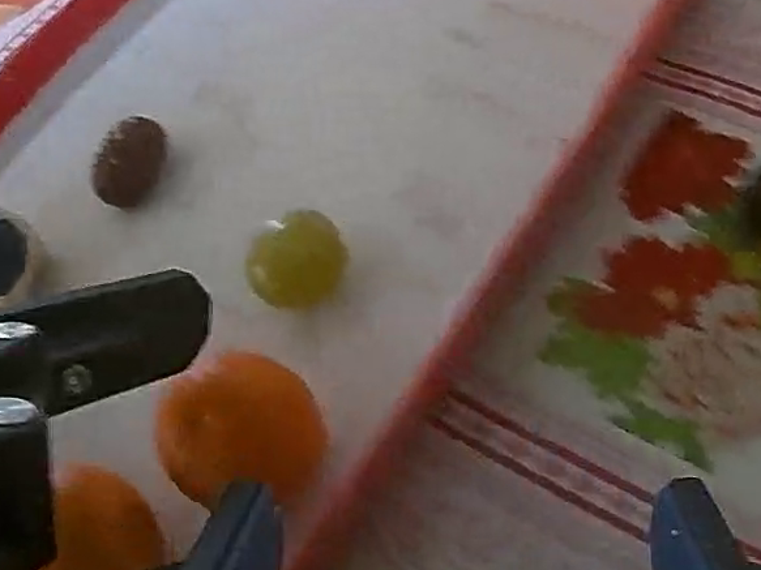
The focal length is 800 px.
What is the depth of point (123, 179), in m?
0.22
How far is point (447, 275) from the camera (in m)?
0.20
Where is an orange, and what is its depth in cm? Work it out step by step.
Location: (242, 415)
Opposite edges: (155, 427), (325, 427)
Size in the image = 325 − 155 = 170 px
Actual size ≈ 3.5 cm
Distance from the camera = focal length × actual size ÷ size in the image = 800 × 3.5 ÷ 170 = 16.5 cm
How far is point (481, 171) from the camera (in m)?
0.22
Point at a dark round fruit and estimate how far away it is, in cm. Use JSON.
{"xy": [133, 149], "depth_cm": 22.3}
